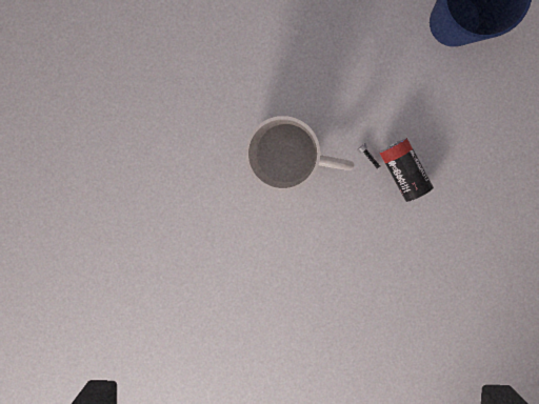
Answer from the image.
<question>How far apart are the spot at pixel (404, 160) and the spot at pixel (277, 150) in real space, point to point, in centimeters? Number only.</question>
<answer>13.8</answer>
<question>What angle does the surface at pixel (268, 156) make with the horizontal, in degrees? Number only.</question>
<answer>0</answer>
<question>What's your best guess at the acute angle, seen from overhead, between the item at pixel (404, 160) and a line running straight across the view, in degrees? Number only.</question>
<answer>61</answer>
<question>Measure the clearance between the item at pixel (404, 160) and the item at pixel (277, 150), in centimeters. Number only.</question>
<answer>3.9</answer>
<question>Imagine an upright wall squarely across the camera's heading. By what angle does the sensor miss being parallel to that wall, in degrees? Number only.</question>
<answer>83</answer>
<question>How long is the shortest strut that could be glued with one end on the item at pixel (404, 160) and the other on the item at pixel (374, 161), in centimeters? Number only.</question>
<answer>0.6</answer>
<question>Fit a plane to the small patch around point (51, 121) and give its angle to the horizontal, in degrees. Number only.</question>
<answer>0</answer>
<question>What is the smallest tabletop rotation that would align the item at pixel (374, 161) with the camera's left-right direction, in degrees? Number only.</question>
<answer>50</answer>
